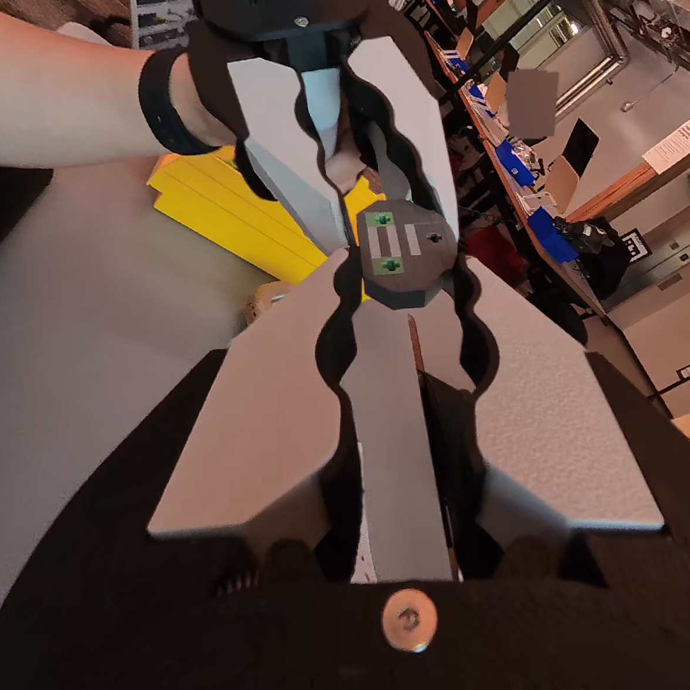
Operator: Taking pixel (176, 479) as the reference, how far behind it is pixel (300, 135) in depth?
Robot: 89 mm
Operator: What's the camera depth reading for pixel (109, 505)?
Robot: 75 mm
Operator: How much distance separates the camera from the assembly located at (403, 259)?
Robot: 141 mm
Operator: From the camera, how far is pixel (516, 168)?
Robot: 2853 mm
